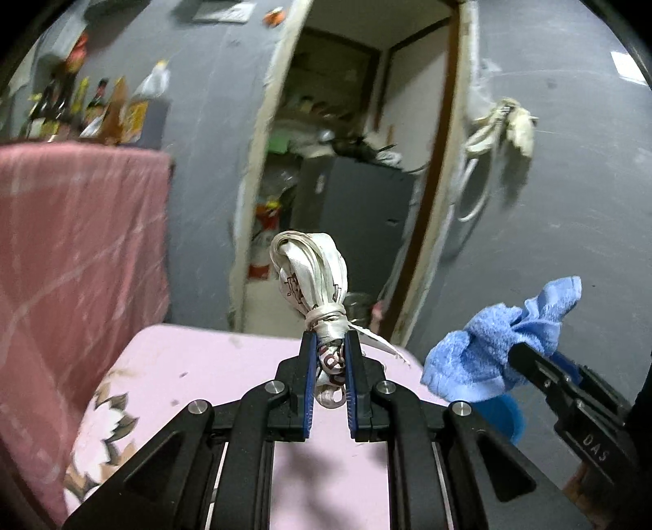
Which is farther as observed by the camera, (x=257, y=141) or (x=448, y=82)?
(x=448, y=82)

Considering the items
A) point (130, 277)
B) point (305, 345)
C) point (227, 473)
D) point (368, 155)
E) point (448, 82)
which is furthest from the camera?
point (368, 155)

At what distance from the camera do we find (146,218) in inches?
15.43

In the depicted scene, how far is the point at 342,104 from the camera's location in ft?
5.629

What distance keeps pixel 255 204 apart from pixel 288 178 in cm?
118.2

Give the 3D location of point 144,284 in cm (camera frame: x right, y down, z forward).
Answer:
(-36.9, 2.0, 40.5)

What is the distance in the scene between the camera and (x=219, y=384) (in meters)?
0.254

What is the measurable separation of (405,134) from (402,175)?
425mm

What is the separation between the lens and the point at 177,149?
52.2 cm

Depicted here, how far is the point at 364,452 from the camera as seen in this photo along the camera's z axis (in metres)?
0.209

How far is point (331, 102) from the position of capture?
5.531 ft

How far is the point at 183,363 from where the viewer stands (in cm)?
26.4

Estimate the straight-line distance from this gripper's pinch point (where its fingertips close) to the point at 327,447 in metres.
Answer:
0.160

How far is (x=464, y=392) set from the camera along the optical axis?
0.419 feet

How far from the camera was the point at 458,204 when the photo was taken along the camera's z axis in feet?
2.794

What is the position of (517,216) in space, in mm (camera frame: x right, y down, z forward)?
(660, -200, 663)

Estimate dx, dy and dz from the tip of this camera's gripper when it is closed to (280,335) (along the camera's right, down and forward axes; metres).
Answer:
(-0.227, 0.258, 1.037)

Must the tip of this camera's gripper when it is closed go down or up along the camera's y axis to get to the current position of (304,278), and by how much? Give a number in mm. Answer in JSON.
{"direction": "up", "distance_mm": 33}

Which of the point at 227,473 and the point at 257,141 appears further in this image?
the point at 257,141

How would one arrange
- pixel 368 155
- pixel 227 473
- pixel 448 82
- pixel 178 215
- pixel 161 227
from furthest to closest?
pixel 368 155 → pixel 448 82 → pixel 178 215 → pixel 161 227 → pixel 227 473

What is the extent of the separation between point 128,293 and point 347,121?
6.633 ft

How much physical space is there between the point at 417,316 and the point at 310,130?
5.133ft

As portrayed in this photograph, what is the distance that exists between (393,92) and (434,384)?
78.11 inches

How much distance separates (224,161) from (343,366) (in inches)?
25.63

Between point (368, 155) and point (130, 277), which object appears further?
point (368, 155)

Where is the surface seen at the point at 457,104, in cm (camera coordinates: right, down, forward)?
(52.3, -68.1, 73.1)

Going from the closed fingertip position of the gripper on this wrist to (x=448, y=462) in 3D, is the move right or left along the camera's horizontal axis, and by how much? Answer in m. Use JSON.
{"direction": "right", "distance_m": 0.039}
